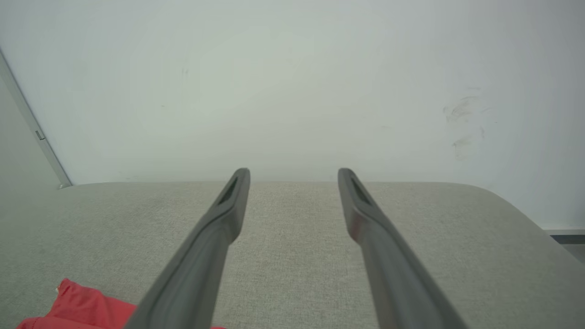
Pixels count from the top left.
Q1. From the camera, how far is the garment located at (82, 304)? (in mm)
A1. 250 mm

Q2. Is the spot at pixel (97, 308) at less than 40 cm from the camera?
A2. yes

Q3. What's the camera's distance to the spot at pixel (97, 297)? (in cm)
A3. 26.3 cm

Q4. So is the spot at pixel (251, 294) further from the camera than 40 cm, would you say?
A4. no

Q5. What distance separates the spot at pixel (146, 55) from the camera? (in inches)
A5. 24.7 in

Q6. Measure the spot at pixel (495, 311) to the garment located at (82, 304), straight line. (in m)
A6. 0.464 m

